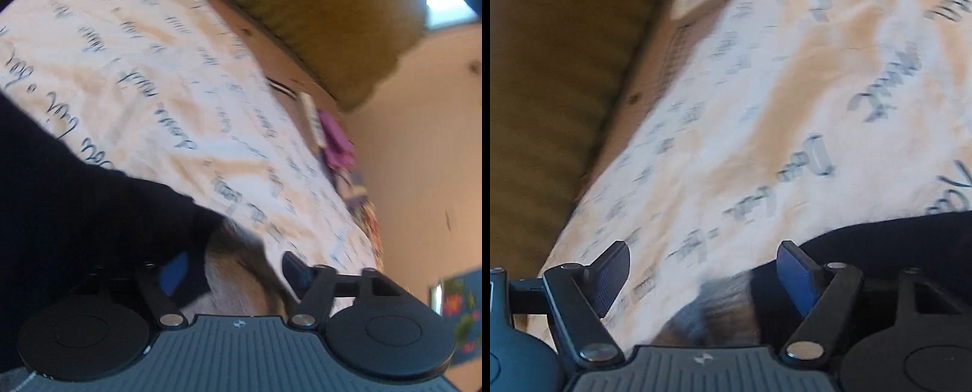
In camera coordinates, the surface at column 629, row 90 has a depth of 86.7 centimeters.
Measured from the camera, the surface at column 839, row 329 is 6.6 centimeters away.
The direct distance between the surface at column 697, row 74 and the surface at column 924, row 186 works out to 26.6 centimeters.
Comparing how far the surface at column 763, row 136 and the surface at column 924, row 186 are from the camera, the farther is the surface at column 763, row 136.
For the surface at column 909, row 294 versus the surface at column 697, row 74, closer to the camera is the surface at column 909, row 294.
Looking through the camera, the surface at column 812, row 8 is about 19.5 centimeters away.
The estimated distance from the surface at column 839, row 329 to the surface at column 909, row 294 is 2.5 centimeters.
